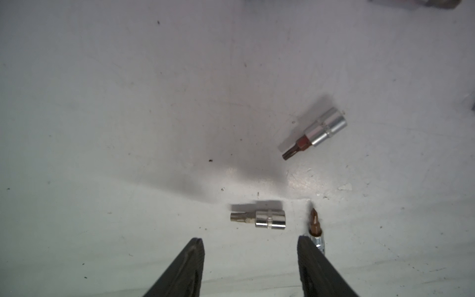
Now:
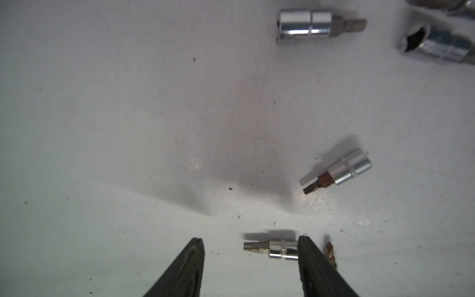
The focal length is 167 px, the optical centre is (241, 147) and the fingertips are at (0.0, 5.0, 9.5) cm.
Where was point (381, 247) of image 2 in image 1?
[365, 212]
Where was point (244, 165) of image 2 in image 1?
[221, 134]
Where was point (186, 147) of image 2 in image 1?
[161, 120]
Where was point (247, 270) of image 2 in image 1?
[236, 243]
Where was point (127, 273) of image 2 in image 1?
[118, 255]
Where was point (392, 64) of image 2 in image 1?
[361, 13]
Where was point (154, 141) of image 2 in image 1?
[127, 115]
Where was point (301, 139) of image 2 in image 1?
[276, 103]
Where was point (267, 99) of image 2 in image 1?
[237, 61]
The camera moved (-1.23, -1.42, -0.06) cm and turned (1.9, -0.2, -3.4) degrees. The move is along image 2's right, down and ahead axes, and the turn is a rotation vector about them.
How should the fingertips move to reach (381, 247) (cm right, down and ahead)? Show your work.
Same point in image 1: (365, 212)
Lens distortion: small
Without the rotation = (365, 212) rotated by (-1.9, 0.2, 3.4) degrees = (363, 226)
Parallax in y = 226 - 247 = -21 px
Pixels from centre = 226 - 147 = 79 px
Depth = (focal length * move down - pixels from centre * move ahead) / parallax = (167 * (-1.42) - 79 * (-0.06)) / (-21) = (-237.14 - (-4.74)) / (-21) = -232.4 / (-21) = 11.1 cm
Right of the camera ~ 9.4 cm
Down from the camera ~ 6.3 cm
Offset = (right, down, depth) - fingertips = (9.4, 6.3, 11.1) - (0.0, 5.0, 9.5) = (9.4, 1.3, 1.6) cm
If I closed now, would that point be between the fingertips? no
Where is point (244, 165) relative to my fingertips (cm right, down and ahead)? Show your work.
Same point in image 1: (221, 134)
Lens distortion: small, but non-square pixels can throw off triangulation
Estimated depth ~ 9.7 cm
Right of the camera = (x - centre x) * depth / focal length = (244 - 241) * 9.7 / 167 = 0.2 cm
Down from the camera = (y - centre y) * depth / focal length = (165 - 147) * 9.7 / 167 = 1.0 cm
Offset = (right, down, depth) - fingertips = (0.2, 1.0, 9.7) - (0.0, 5.0, 9.5) = (0.2, -4.0, 0.2) cm
If I closed now, would that point be between the fingertips? no
